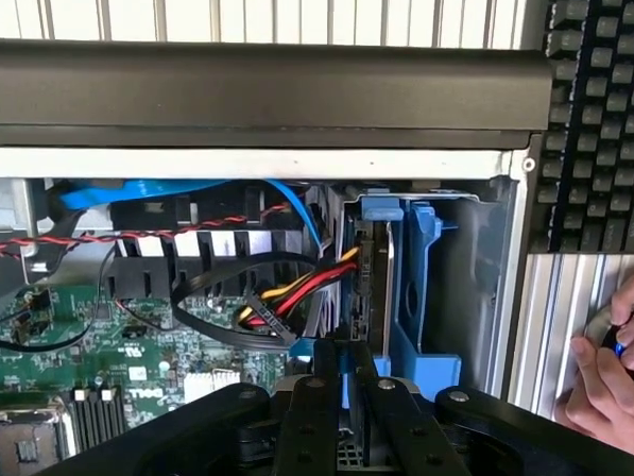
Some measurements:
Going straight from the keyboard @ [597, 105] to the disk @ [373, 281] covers 23.6 centimeters.
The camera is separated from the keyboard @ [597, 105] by 29.8 centimeters.
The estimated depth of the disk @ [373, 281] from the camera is 18.7 centimeters.
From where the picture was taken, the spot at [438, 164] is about 16.0 centimeters away.
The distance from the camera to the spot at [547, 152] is 30.5 centimeters.
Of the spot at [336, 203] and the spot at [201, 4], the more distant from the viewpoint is the spot at [201, 4].
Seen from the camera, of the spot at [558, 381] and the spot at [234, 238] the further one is the spot at [558, 381].
